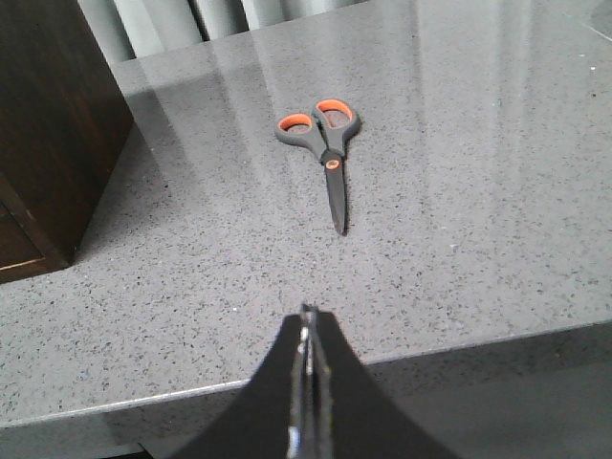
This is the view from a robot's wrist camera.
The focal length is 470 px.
Prompt: Which is nearer in depth, pixel (253,426) or pixel (346,50)?
Response: pixel (253,426)

Prompt: Which is nearer in depth, pixel (385,384) or pixel (275,380)?
Response: pixel (275,380)

Prompt: Has pixel (181,15) got more than 40 centimetres of space between it and the camera? Write 1 for yes and 0 for no.
Response: 1

Prompt: What is the distance between the camera and pixel (437,241)? (in centimeters)
Response: roughly 30.3 centimetres

Prompt: Pixel (558,122): less than 30 centimetres from camera? Write 1 for yes and 0 for no.
Response: 0

Prompt: Calculate the distance from pixel (558,122) to pixel (275,380). (in centimeters)
Response: roughly 37.5 centimetres

Prompt: How far is pixel (181,15) located from pixel (253,426)? (in centimeters)
Response: roughly 78.6 centimetres

